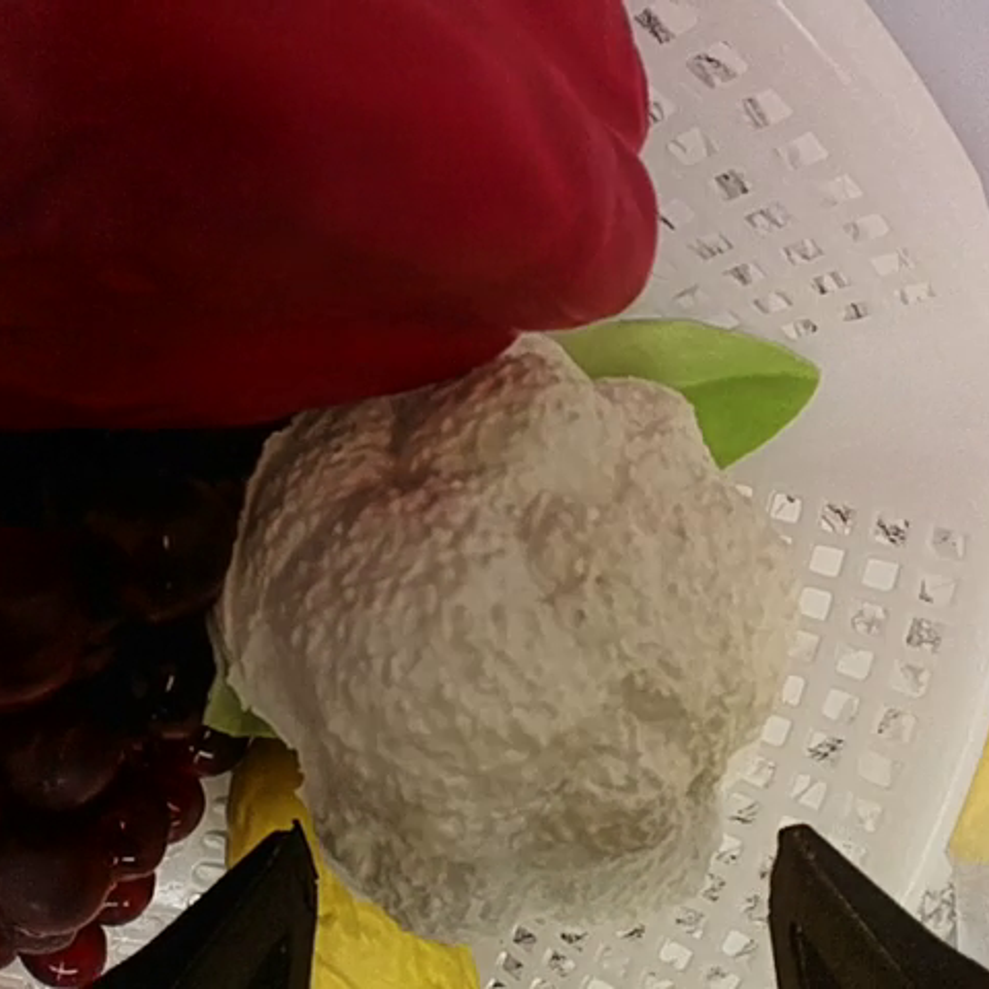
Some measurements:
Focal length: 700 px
**Question:** Would a person carrying the white cauliflower over to the red pepper have to move it toward the right or the left side of the photo? Answer in JSON.
**Answer:** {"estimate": "left"}

**Question:** Quick one: down or up in the image to get the gripper clear of the white cauliflower? Answer in JSON.
**Answer:** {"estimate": "down"}

**Question:** Should the gripper move down or up in the image to stay away from the red pepper? Answer in JSON.
**Answer:** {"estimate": "down"}

